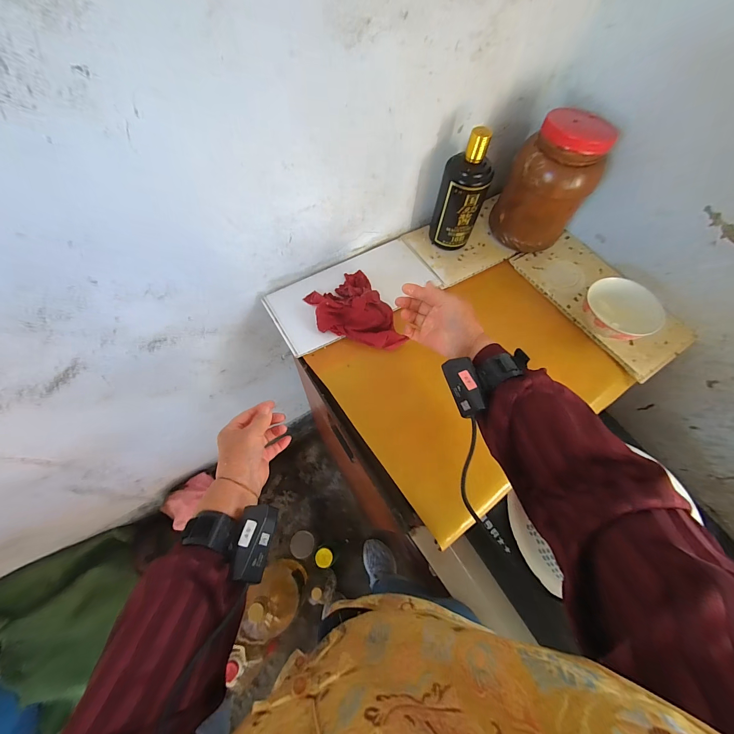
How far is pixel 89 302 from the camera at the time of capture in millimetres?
402

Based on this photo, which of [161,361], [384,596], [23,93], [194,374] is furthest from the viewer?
[194,374]

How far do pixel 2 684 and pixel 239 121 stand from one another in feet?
4.434

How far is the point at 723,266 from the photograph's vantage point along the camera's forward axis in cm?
47.7

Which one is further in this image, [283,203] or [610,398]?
[610,398]

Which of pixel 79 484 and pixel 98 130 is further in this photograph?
pixel 79 484

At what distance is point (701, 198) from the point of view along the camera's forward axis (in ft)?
1.510

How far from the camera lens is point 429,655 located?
0.746ft

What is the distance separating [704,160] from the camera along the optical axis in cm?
43.9

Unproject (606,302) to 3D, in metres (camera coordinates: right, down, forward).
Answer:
(0.404, -0.108, 0.530)

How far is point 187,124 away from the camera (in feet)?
1.055

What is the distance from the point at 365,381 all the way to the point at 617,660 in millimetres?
388

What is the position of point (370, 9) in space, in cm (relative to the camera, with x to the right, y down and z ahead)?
(0.4, -37.3, 32.6)

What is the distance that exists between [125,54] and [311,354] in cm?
37.0

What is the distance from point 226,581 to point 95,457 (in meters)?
0.546

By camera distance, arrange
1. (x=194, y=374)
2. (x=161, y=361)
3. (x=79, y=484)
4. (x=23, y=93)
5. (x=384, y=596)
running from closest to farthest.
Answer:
(x=23, y=93) → (x=384, y=596) → (x=161, y=361) → (x=194, y=374) → (x=79, y=484)

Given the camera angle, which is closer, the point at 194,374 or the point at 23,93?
the point at 23,93

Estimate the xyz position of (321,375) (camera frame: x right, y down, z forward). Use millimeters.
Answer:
(-74, 14, 504)

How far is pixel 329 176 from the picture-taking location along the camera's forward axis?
449 mm

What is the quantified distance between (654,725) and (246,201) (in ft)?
1.775

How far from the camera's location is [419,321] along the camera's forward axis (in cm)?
49.6

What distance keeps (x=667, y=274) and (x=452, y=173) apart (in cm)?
41.4

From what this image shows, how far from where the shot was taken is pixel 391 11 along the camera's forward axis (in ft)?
1.108
